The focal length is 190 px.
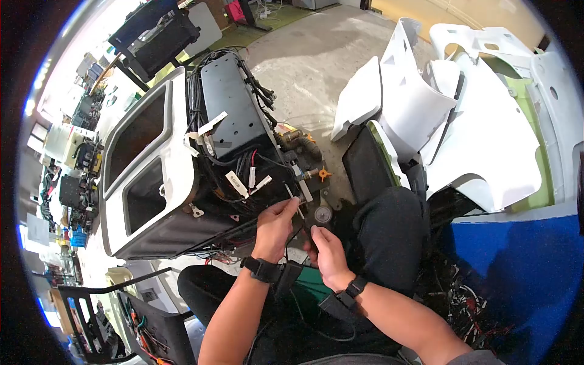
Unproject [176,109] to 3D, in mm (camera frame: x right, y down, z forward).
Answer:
(-263, -168, 289)

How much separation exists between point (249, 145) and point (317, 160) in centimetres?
53.2

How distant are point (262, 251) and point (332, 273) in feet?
0.43

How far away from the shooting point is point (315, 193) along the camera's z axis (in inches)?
30.21

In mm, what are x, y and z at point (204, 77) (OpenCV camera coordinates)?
(-210, -240, 296)

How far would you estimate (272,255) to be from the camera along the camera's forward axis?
0.30 metres

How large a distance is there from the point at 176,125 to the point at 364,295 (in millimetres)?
461

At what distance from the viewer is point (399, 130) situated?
508mm

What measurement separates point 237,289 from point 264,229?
115mm

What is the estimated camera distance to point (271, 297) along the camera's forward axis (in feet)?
0.98

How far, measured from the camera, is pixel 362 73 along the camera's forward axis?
26.69 inches

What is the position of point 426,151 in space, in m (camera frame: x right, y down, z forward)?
(0.377, -0.128, 0.491)

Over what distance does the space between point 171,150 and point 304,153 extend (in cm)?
55.6

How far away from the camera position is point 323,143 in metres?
0.90

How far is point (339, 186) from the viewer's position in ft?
2.63

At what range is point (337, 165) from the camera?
0.85 m

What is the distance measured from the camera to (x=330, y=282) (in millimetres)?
312
